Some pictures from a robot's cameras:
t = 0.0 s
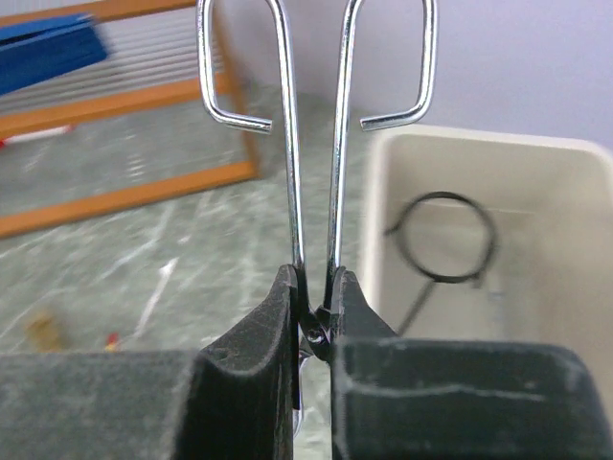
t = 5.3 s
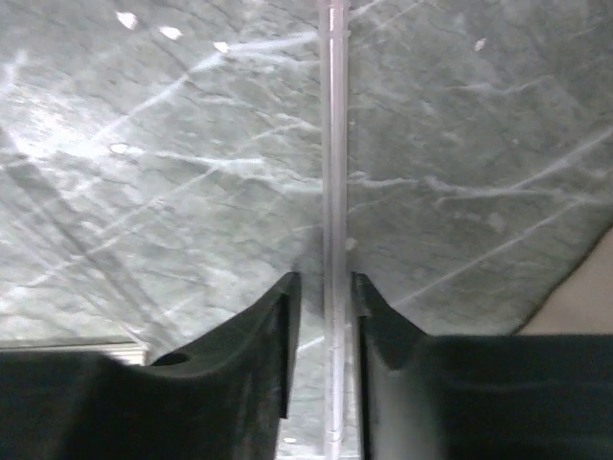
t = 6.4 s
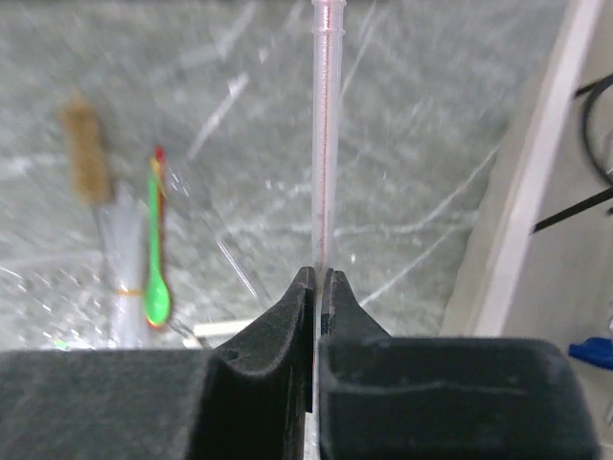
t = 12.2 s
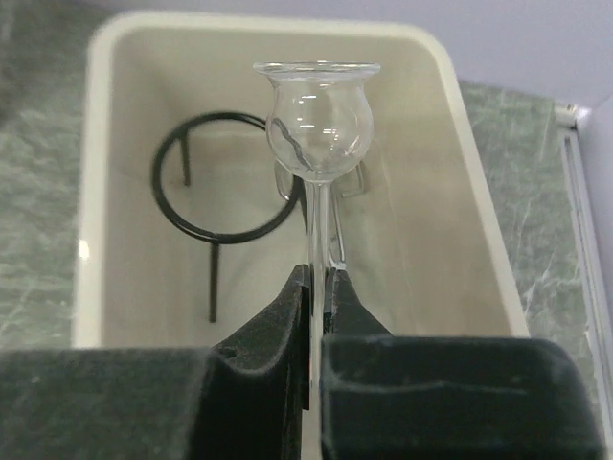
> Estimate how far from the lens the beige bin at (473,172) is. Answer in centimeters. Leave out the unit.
23.6
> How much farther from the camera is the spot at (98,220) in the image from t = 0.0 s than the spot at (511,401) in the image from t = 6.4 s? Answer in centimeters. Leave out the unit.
46.7
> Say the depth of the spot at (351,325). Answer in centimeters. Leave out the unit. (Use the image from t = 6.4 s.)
9.3
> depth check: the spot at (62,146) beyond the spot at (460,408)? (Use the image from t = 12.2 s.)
Yes
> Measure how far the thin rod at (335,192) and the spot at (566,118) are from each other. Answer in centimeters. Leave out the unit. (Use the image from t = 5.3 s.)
8.0
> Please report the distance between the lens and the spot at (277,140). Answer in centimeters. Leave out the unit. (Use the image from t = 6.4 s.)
35.5
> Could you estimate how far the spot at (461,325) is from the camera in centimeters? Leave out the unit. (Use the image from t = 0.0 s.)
42.2
